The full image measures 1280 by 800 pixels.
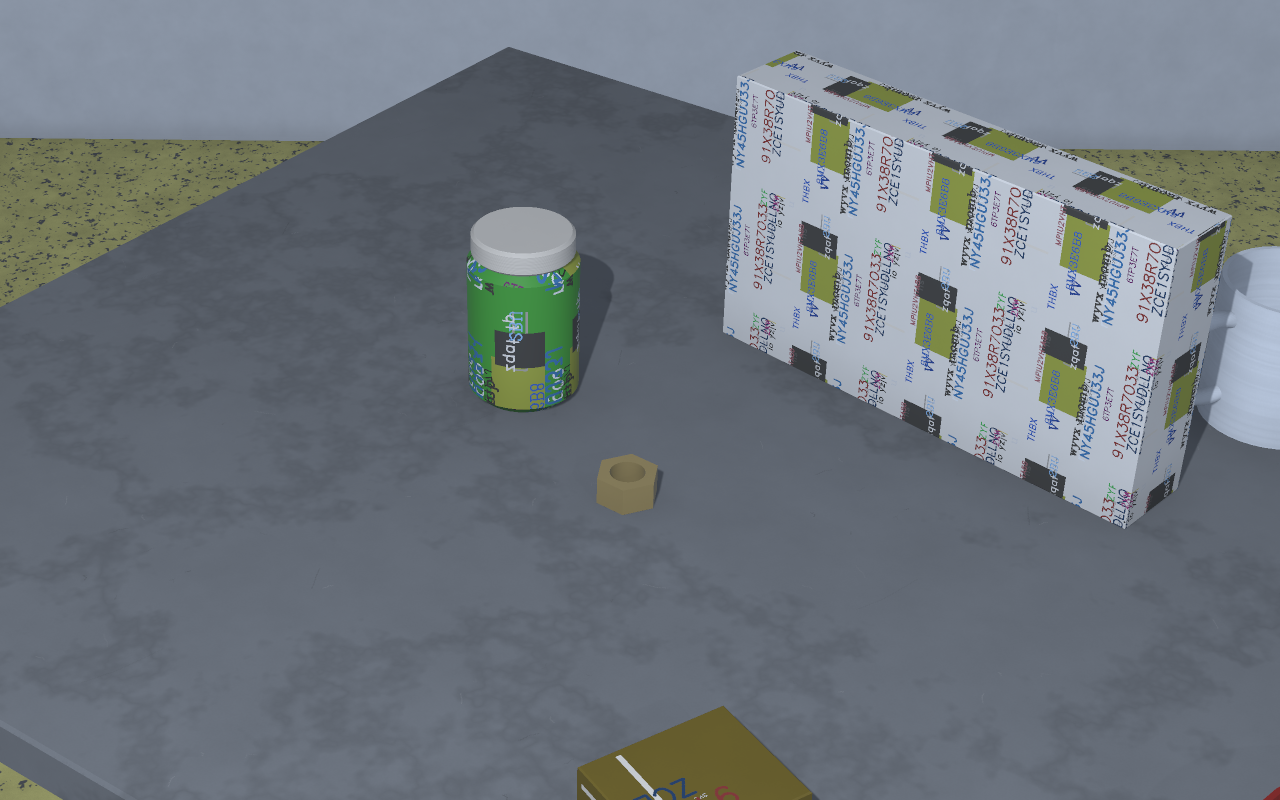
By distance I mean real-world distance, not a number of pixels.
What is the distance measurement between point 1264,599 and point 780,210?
14.29 inches

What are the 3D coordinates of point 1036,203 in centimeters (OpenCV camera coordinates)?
(21.4, -10.6, 113.3)

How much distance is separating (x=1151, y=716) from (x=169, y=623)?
501mm

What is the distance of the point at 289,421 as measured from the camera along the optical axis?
1.25m

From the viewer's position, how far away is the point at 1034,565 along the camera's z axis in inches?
45.19

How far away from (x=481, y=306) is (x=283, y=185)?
33.6 centimetres

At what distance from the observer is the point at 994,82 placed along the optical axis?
3.23 meters

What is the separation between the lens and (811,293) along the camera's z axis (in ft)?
4.19

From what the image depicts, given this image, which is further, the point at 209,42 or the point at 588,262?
the point at 209,42

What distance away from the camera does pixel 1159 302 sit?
1.10m

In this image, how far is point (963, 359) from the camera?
1212 mm

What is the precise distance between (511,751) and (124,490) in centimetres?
31.0

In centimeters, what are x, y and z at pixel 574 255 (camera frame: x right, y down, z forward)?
(-3.8, -8.5, 122.9)

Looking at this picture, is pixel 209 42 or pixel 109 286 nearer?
pixel 109 286

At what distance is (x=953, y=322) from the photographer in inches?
47.51

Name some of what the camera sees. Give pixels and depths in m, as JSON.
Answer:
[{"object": "nut", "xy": [627, 484], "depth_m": 1.173}, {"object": "mug", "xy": [1245, 351], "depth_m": 1.230}]

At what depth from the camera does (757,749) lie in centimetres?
97.3

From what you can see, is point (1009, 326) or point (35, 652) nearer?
point (35, 652)
